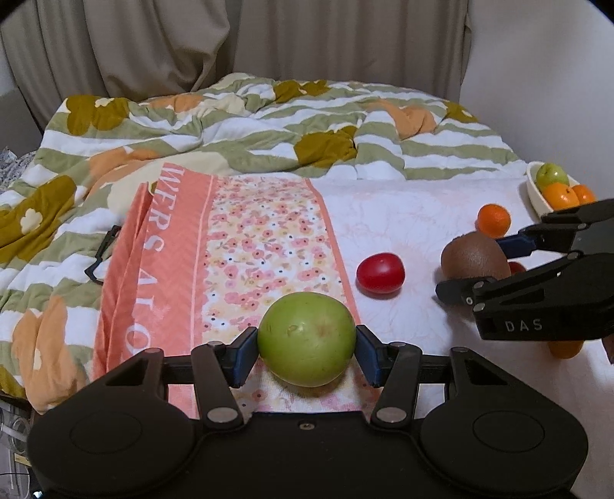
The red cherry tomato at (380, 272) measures 0.04m across.
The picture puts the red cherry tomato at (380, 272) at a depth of 0.20m.
